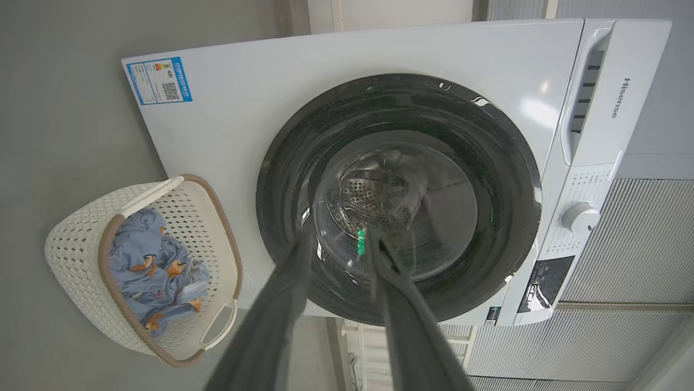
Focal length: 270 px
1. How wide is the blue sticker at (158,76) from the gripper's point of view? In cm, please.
Just about 6.3 centimetres.
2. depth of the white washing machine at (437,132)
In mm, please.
Close to 382 millimetres.
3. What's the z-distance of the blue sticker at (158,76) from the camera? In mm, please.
The blue sticker at (158,76) sits about 405 millimetres away.
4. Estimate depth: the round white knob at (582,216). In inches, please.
16.5 inches or so.
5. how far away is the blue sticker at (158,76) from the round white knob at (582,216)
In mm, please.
They're about 705 millimetres apart.
